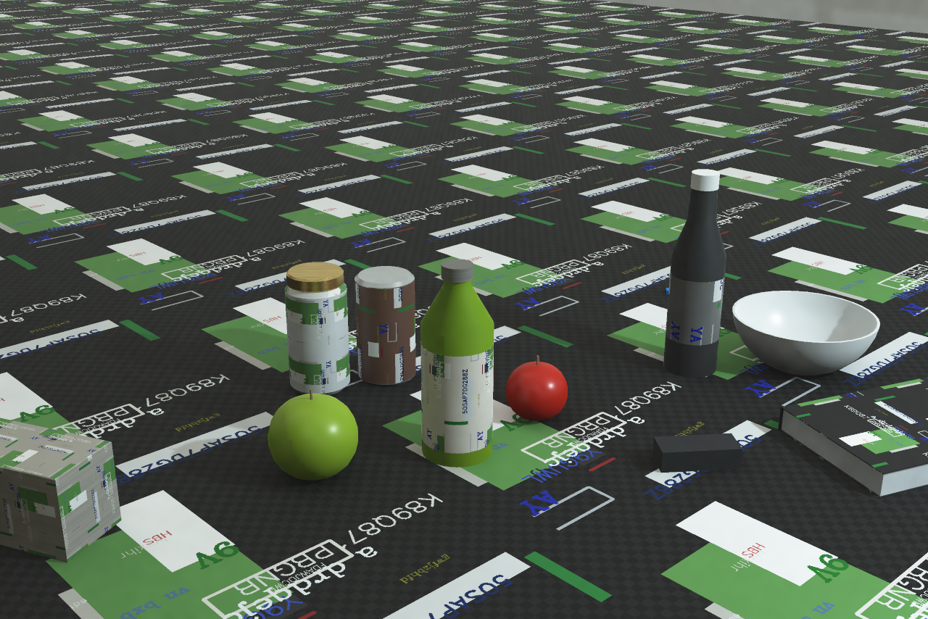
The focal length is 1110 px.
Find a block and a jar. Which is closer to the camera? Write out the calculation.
Block: pixel (697, 452), depth ≈ 105.1 cm
Jar: pixel (317, 327), depth ≈ 117.4 cm
Depths: 105.1 < 117.4
Closer to the camera: block
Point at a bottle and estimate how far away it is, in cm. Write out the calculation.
Position in the image: (457, 372)
Edge pixels: (457, 259), (457, 467)
Apparent size = 467 - 259 = 208 px
Actual size ≈ 20.1 cm
Distance = focal length * actual size / apparent size = 1110 * 20.1 / 208 = 107.3 cm
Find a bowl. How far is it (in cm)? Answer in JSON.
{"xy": [804, 325], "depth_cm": 134.3}
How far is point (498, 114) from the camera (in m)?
2.66
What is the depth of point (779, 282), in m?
1.56
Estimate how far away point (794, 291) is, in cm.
134.7
